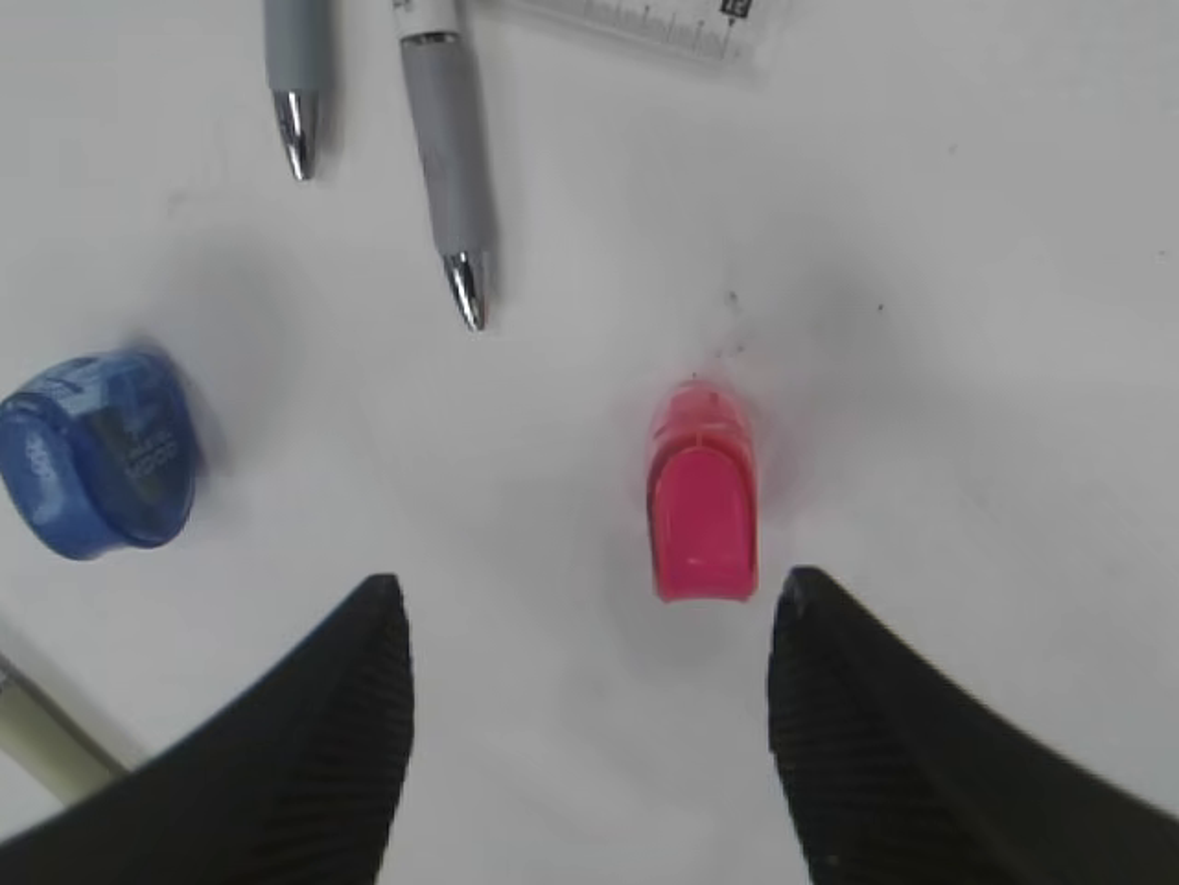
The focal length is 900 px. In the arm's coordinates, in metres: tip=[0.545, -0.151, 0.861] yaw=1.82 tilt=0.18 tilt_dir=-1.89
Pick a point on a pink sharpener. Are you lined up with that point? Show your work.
Pink sharpener: pixel (702, 507)
Where the gripper would land: (628, 417)
Error right in the image ≈ 0.016 m
Error up in the image ≈ -0.003 m
Image right, in the arm's axes = (cos(yaw), sin(yaw)) = (cos(1.82), sin(1.82)) = (-0.247, 0.969)
Image up, in the arm's axes = (-sin(yaw), cos(yaw)) = (-0.969, -0.247)
Move = error right · image right + error up · image up = 0.016 · (-0.247, 0.969) + (-0.003) · (-0.969, -0.247) = (-0.001, 0.016) m
New position = tip + move = (0.545, -0.151) + (-0.001, 0.016) = (0.544, -0.135) m
Length of the move = √((-0.001)² + 0.016²) = 0.016 m
Lined up (within 0.02 m)? 0.016 < 0.02, so yes
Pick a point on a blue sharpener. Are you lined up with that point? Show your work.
Blue sharpener: pixel (104, 454)
Where the gripper would land: (628, 417)
Error right in the image ≈ -0.098 m
Error up in the image ≈ -0.002 m
Image right, in the arm's axes = (cos(yaw), sin(yaw)) = (cos(1.82), sin(1.82)) = (-0.247, 0.969)
Image up, in the arm's axes = (-sin(yaw), cos(yaw)) = (-0.969, -0.247)
Move = error right · image right + error up · image up = -0.098 · (-0.247, 0.969) + (-0.002) · (-0.969, -0.247) = (0.026, -0.094) m
New position = tip + move = (0.545, -0.151) + (0.026, -0.094) = (0.571, -0.245) m
Length of the move = √(0.026² + (-0.094)²) = 0.098 m
Lined up (within 0.02 m)? 0.098 ≥ 0.02, so no
